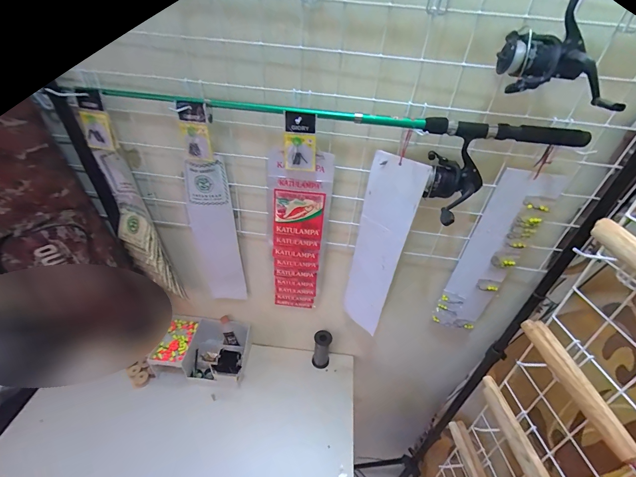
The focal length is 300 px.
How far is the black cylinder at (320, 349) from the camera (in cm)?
87.4
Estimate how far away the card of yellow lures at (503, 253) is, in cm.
62.3
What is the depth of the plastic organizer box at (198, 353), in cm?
84.9
